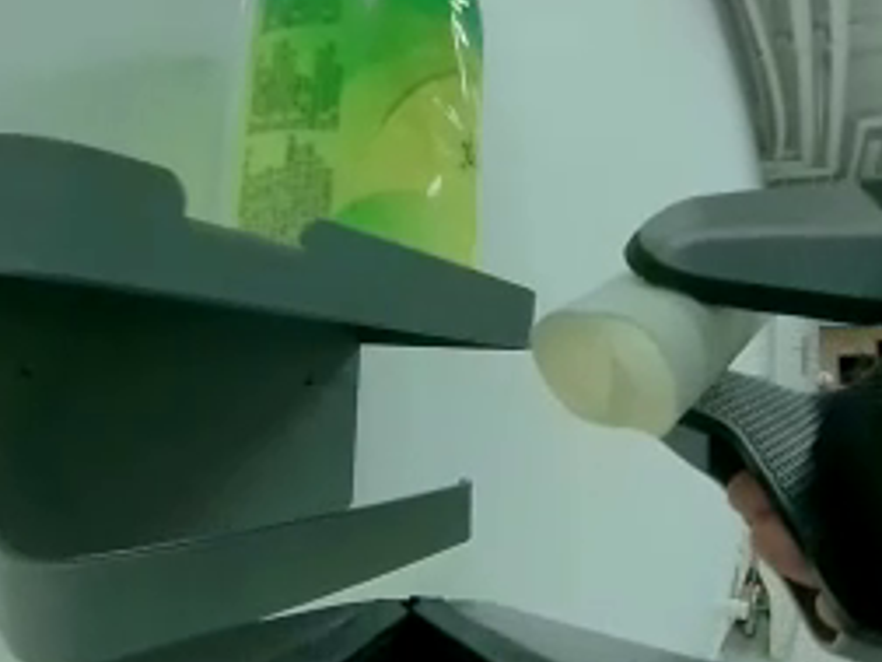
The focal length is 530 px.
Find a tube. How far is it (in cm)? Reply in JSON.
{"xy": [631, 355], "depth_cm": 12.0}
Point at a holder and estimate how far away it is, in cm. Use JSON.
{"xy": [152, 397], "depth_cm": 16.6}
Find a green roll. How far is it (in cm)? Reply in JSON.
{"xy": [369, 103], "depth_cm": 13.4}
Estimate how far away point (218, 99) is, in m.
0.19
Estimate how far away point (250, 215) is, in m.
0.14
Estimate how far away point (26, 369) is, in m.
0.14
